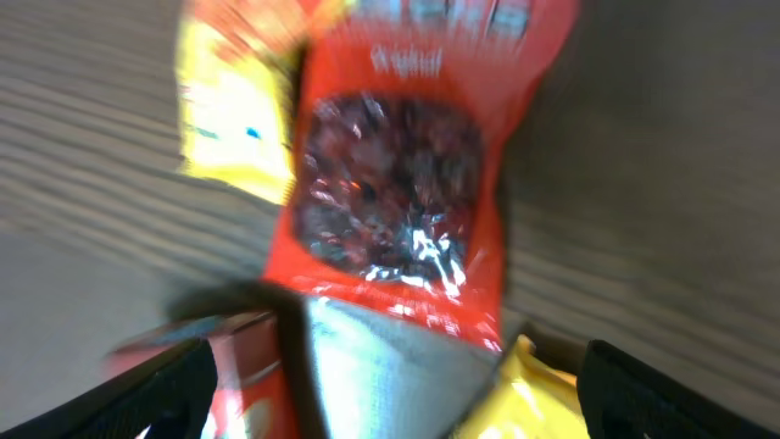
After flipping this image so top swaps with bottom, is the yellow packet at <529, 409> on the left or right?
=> right
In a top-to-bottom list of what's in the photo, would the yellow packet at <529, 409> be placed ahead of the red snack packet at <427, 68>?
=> no
